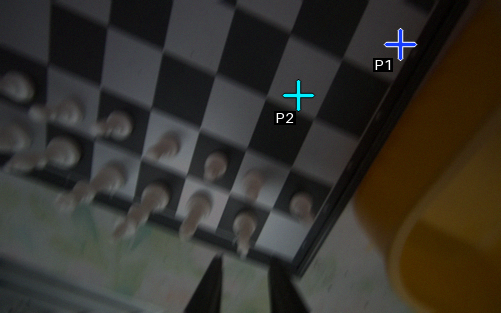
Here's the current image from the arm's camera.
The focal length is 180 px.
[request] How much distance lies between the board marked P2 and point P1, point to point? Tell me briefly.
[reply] Straight line: 64 millimeters.
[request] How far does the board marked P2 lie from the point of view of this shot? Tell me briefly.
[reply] About 115 millimeters from the camera.
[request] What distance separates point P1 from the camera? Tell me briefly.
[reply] 106 millimeters or so.
